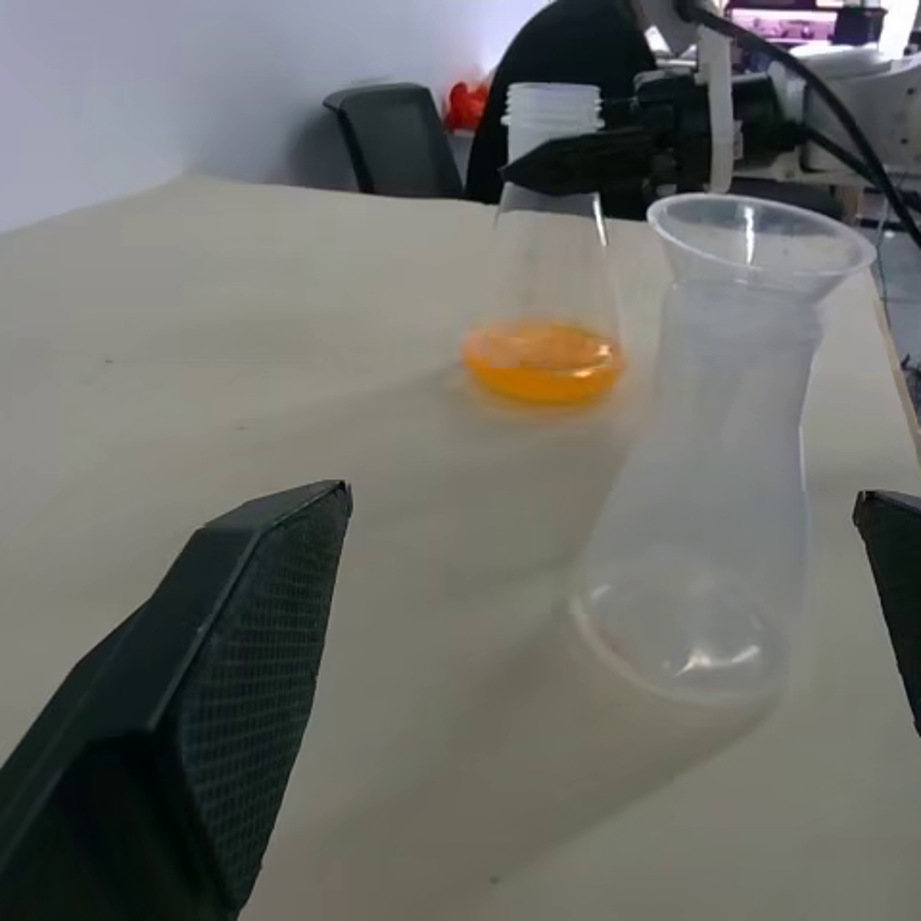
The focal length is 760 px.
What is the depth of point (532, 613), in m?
0.28
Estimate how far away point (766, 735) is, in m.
0.24
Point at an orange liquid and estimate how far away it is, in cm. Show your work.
Pixel: (526, 359)
Edge pixels: (465, 362), (622, 362)
Apparent size = 622 − 465 = 157 px
Real size ≈ 8.8 cm
Distance from the camera = focal length × real size ÷ apparent size = 760 × 8.8 ÷ 157 = 42.6 cm
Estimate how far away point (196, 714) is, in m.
0.06
